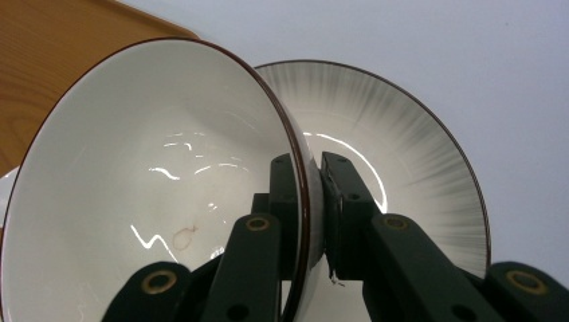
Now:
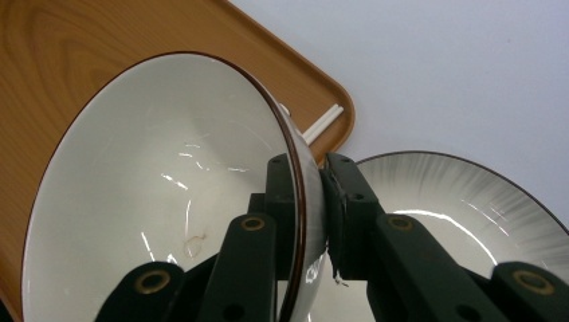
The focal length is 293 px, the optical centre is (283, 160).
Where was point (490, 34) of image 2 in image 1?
out of view
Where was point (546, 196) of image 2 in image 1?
[420, 78]
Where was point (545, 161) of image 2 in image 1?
[414, 43]
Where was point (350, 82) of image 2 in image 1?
[208, 27]
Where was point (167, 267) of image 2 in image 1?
on the gripper
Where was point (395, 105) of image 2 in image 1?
[255, 35]
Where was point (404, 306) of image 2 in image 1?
on the gripper
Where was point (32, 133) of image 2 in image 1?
out of view
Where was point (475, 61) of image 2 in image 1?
out of view
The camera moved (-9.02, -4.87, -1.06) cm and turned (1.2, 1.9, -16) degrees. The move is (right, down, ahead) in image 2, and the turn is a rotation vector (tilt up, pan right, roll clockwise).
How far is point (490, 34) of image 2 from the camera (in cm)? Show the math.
Same point in image 1: out of view, so can't triangulate
Estimated depth ~ 24.5 cm
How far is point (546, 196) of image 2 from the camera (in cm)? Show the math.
Same point in image 1: (420, 78)
Lens distortion: small
Without the rotation = (420, 78) rotated by (-1.2, -1.9, 16) degrees = (424, 124)
Parallax in x = 424 - 546 = -122 px
Pixels from centre = 424 - 283 = 141 px
Depth = (focal length * move right - pixels from centre * move ahead) / parallax = (293 * (-9.02) - 141 * (-1.06)) / (-122) = (-2642.86 - (-149.46)) / (-122) = -2493.4 / (-122) = 20.4 cm
